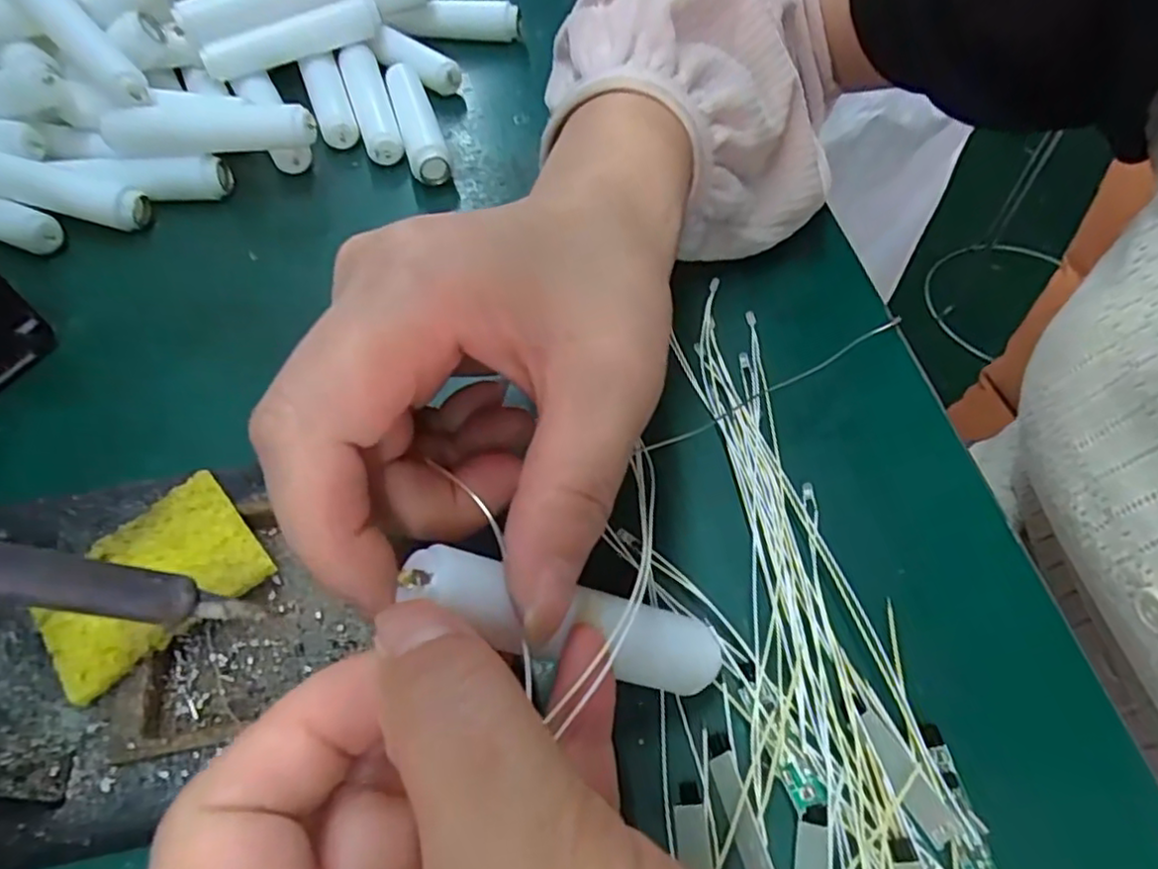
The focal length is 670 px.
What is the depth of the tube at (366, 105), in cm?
33.5
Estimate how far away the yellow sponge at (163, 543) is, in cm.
18.6
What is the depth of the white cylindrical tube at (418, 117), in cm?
32.6
